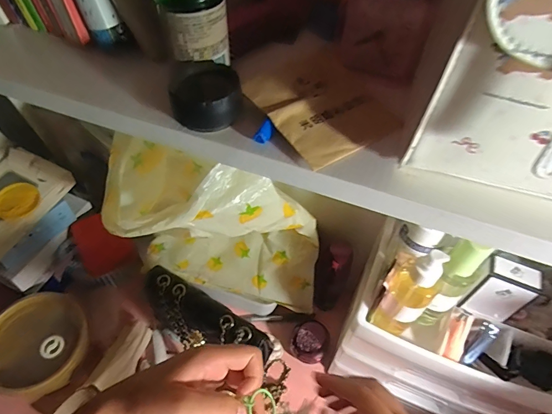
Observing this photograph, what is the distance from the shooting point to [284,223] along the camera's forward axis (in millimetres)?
429

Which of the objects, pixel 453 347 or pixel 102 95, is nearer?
pixel 102 95

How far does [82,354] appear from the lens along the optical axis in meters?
0.558

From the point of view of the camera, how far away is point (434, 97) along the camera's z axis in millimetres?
187

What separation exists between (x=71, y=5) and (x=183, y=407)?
1.003 feet

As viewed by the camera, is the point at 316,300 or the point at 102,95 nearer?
the point at 102,95

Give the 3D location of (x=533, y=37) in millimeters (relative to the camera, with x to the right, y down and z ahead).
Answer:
(96, -63, 148)

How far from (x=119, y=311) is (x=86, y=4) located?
0.513m

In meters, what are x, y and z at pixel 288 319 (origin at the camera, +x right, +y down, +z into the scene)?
(0.022, 0.200, 0.667)

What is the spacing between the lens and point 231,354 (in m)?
0.297

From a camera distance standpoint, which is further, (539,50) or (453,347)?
(453,347)

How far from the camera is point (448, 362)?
0.434m

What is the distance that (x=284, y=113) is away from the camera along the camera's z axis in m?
0.246

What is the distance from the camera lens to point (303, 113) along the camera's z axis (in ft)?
0.818

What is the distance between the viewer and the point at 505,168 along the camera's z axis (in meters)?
0.200

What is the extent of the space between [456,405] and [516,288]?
7.82 inches

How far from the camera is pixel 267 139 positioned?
0.242 m

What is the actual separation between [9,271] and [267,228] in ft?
1.497

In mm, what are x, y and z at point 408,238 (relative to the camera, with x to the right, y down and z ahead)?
(143, 35, 418)

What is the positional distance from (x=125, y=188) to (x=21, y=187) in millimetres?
264

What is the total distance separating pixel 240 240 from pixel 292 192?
0.113m

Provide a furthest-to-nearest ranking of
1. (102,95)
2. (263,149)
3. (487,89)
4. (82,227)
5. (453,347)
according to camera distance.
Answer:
1. (82,227)
2. (453,347)
3. (102,95)
4. (263,149)
5. (487,89)

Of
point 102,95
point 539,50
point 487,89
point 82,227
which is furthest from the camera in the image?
point 82,227
